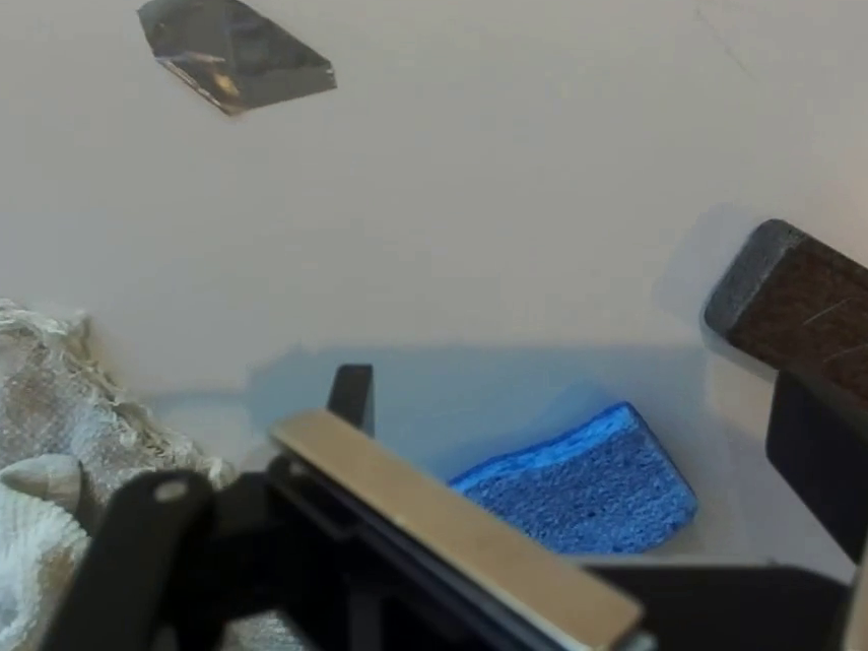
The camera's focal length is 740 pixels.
| the small grey scrap grasp width | 0.04m |
| object length the small grey scrap | 0.06m |
| the blue sponge distance to camera | 0.32m |
| distance camera to the small grey scrap | 0.29m |
